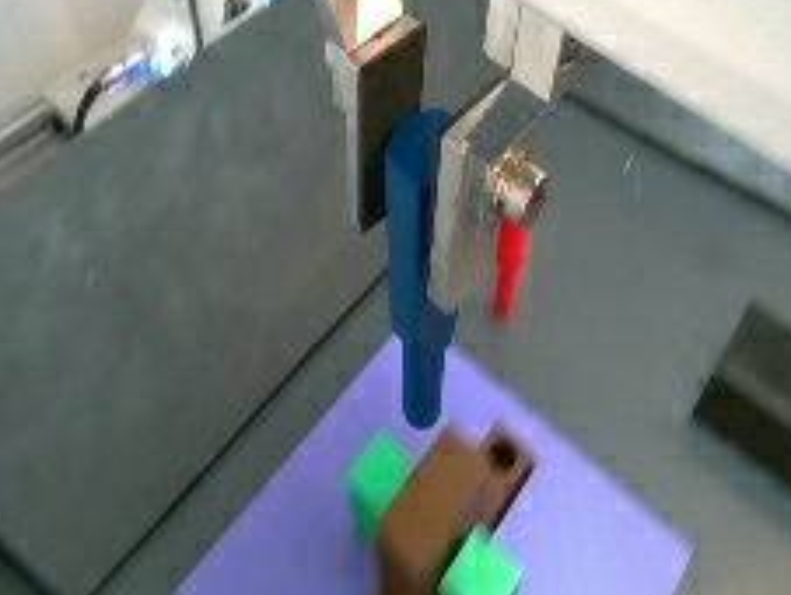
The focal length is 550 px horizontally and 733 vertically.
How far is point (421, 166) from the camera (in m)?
0.142
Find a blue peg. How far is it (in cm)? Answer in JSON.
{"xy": [418, 264], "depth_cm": 15.3}
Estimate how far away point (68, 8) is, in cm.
81.8
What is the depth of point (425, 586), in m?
0.274
